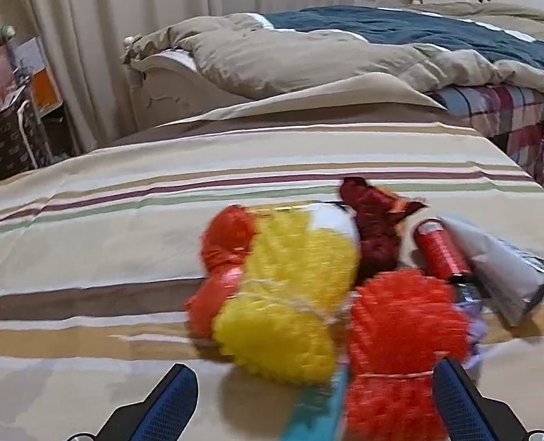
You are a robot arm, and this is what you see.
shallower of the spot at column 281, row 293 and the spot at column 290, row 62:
The spot at column 281, row 293.
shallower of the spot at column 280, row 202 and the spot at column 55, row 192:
The spot at column 280, row 202.
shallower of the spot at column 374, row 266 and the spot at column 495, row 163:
The spot at column 374, row 266.
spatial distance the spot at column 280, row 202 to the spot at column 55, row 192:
25.3 cm.
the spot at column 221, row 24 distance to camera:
103.8 cm.
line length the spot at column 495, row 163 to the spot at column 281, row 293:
29.7 cm.
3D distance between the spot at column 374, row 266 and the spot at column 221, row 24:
106.8 cm.
